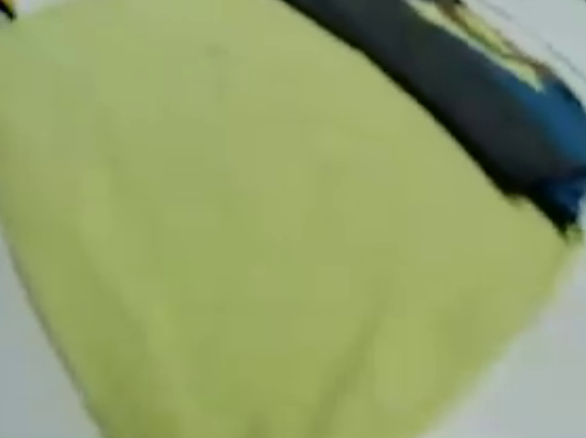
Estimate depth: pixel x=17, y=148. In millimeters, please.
176 millimeters.

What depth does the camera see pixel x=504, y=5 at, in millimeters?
477 millimeters.

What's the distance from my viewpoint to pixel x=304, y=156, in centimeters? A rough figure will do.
20 centimeters.

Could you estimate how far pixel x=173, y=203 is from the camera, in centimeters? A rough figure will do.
17 centimeters.

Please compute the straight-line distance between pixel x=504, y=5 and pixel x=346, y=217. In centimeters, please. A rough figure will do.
48 centimeters.

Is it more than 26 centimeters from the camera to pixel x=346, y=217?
Nope.

